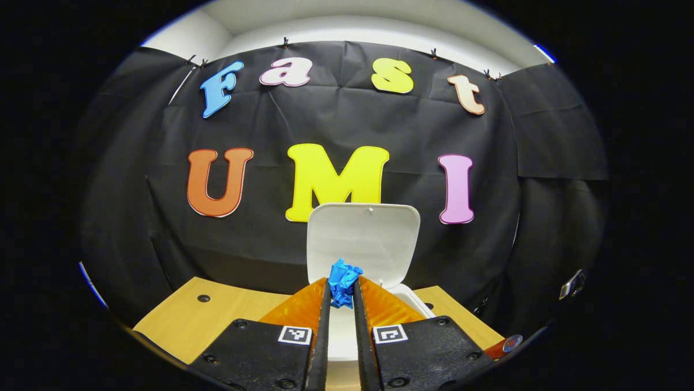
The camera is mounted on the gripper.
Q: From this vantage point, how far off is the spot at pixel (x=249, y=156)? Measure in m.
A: 0.587 m
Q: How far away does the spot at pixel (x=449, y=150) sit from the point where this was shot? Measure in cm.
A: 59.4 cm
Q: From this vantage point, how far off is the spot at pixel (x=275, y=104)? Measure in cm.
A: 58.7 cm
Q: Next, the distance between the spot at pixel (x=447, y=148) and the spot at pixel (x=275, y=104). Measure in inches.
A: 26.4 in
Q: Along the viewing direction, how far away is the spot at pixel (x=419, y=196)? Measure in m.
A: 0.609 m
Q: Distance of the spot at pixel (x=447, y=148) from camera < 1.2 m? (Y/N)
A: Y
